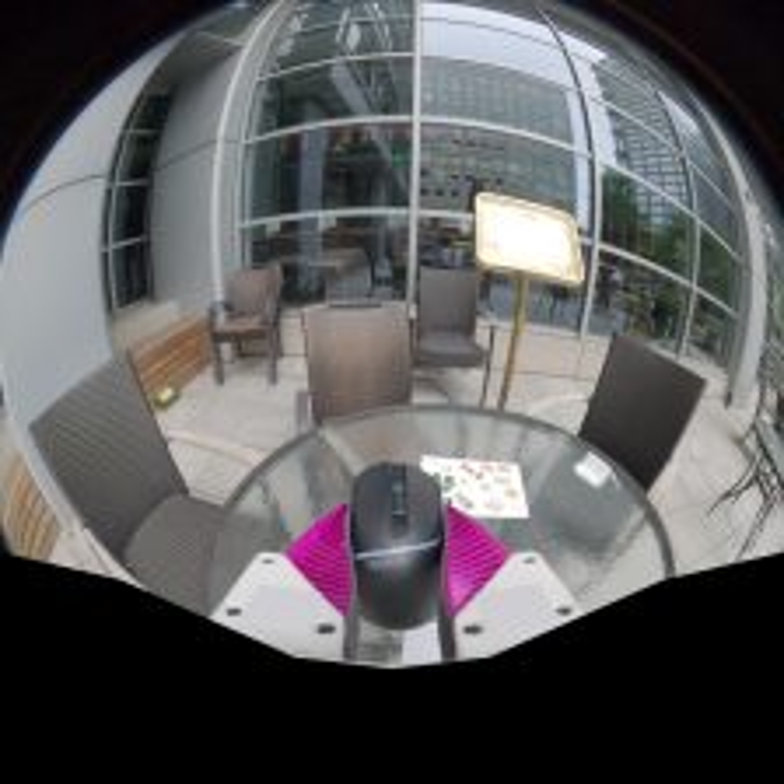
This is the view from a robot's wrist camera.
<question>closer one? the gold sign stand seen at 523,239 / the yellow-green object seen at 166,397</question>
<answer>gold sign stand</answer>
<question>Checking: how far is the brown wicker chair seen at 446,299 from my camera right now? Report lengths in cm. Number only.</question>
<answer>244.2</answer>
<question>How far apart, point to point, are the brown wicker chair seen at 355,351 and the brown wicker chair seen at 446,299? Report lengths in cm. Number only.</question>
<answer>135.9</answer>
